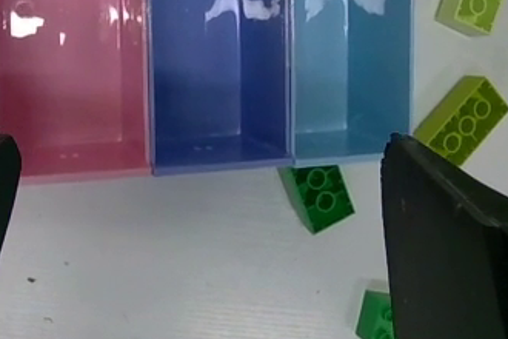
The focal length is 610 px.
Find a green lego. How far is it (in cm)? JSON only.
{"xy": [374, 325], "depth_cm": 40.0}
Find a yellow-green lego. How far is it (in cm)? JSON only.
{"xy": [473, 108], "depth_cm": 40.7}
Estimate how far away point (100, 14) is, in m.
0.35
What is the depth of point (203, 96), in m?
0.37
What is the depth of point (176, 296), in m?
0.38
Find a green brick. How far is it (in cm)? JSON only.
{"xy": [316, 190], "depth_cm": 38.0}
